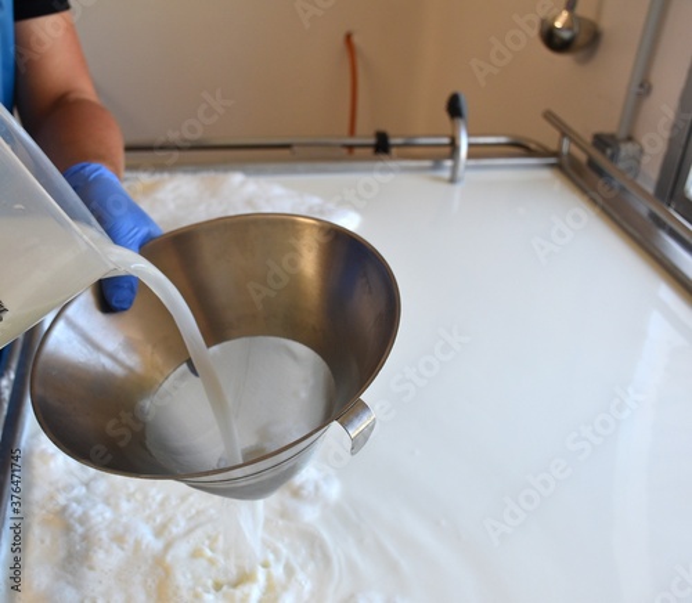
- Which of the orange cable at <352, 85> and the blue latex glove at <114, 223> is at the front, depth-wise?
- the blue latex glove
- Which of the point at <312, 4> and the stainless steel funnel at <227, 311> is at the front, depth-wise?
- the stainless steel funnel at <227, 311>
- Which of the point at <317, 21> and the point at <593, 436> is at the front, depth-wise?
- the point at <593, 436>
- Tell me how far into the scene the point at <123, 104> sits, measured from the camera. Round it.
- 1.9 meters
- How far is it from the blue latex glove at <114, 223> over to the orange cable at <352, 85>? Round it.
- 1.1 meters
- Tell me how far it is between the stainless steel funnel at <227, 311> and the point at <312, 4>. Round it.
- 1.1 meters
